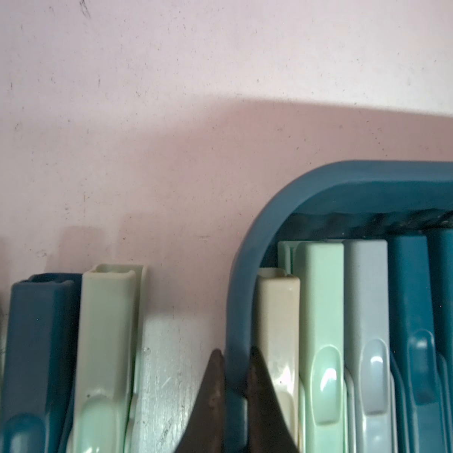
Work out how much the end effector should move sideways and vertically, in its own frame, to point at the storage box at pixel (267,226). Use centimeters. 1.4 centimeters right, 4.7 centimeters up
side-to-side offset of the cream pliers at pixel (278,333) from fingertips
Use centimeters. 2.3 centimeters right
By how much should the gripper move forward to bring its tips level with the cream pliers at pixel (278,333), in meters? Roughly 0.019 meters
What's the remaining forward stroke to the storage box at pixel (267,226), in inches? Roughly 0.6 inches
